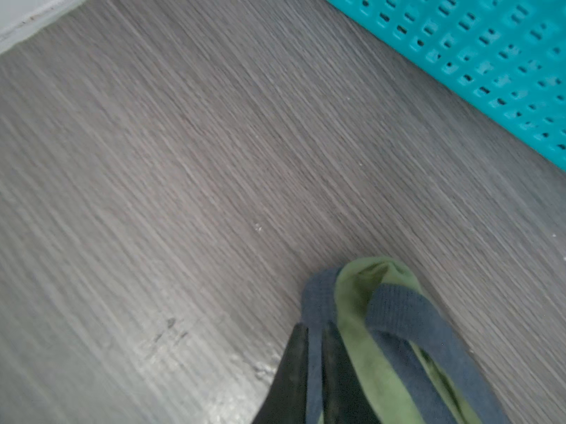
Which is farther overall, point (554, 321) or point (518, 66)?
point (554, 321)

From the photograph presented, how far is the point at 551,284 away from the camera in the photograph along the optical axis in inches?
4.98

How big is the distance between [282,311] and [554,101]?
0.162m

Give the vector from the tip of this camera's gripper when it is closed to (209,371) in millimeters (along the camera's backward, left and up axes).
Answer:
(-26, 44, -23)

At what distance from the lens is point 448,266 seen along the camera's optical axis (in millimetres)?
126

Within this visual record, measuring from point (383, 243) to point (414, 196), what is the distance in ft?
0.103

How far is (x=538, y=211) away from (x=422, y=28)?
0.125 metres

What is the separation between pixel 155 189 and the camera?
127mm

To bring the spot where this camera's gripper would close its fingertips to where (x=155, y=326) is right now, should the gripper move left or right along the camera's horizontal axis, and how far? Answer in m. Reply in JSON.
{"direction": "left", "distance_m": 0.070}

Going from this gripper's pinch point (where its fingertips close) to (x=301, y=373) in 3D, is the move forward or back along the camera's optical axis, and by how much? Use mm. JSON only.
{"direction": "back", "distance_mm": 27}

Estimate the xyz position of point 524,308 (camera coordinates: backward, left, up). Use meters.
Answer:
(-0.125, -0.142, -0.053)

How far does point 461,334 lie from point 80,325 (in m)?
0.192

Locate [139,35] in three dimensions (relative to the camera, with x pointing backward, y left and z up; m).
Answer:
(-0.134, 0.076, 0.088)

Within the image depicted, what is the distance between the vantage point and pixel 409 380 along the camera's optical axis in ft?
0.380

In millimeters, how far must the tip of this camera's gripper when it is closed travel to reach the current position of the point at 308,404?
40

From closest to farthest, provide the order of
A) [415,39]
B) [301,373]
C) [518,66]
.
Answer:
[301,373] < [518,66] < [415,39]

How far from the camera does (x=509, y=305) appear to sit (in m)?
0.125

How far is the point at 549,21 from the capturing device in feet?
0.250

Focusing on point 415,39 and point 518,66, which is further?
point 415,39

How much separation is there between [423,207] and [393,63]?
0.084m

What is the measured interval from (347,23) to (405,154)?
83mm

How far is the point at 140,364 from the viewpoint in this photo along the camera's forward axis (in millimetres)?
121

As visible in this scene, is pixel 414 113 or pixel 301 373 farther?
pixel 414 113

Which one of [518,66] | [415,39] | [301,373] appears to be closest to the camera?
[301,373]

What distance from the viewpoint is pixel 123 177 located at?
12.8 centimetres

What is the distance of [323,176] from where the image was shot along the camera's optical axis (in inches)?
5.09

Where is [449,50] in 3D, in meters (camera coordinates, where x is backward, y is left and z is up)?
(-0.111, -0.086, 0.078)
